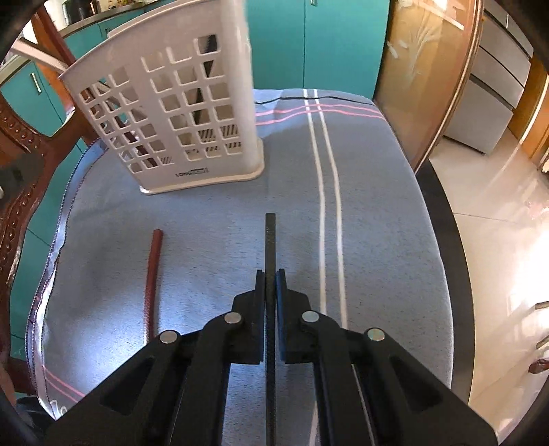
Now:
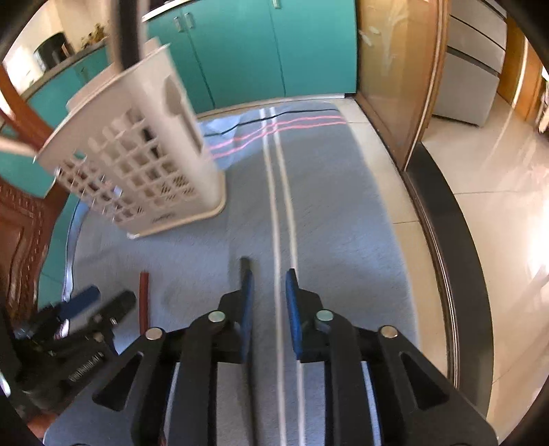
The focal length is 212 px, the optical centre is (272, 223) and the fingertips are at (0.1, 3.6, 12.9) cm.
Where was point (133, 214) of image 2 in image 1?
[157, 164]
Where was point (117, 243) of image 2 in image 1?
[127, 197]
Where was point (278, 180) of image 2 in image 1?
[325, 156]
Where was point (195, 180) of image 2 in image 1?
[245, 135]
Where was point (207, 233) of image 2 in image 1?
[242, 196]
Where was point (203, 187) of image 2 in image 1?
[250, 144]
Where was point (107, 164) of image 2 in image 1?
[152, 94]
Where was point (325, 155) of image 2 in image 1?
[369, 141]
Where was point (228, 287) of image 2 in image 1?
[263, 255]
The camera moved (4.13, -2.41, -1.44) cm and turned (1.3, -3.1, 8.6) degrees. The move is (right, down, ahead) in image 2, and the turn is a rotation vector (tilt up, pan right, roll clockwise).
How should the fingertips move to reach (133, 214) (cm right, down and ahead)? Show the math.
In image 1: (157, 164)
Lens distortion: too large to triangulate
Estimated depth ~ 16.8 cm
Right of the camera ~ -13.1 cm
Down from the camera ~ -0.8 cm
Offset = (right, down, depth) - fingertips = (-13.1, -0.8, 16.8) - (0.1, 3.6, 12.9) = (-13.2, -4.4, 3.9) cm
Would the fingertips close on that exact spot? no
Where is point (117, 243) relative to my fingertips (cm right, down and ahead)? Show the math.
In image 1: (127, 197)
Lens distortion: too large to triangulate
Estimated depth ~ 20.1 cm
Right of the camera ~ -18.3 cm
Down from the camera ~ 2.3 cm
Offset = (right, down, depth) - fingertips = (-18.3, 2.3, 20.1) - (0.1, 3.6, 12.9) = (-18.4, -1.3, 7.2) cm
Would the fingertips close on that exact spot? no
